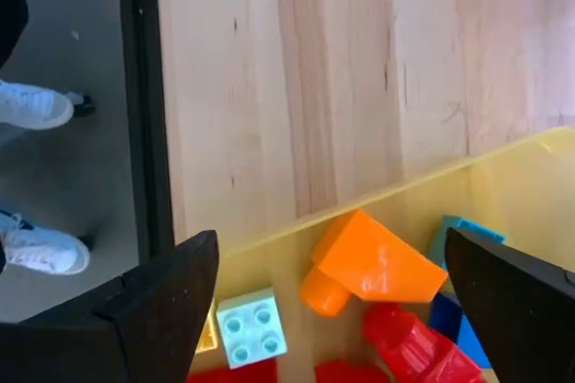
[request] Which way must the camera pan, left or right, for the yellow bin at pixel (531, 182) to leave the frame without ever passing the middle?
(a) left
(b) right
[reply] a
[request] Where, right or left, would the orange block at pixel (378, 261) be in a top-bottom flipped copy of the picture?
(a) left
(b) right
[reply] b
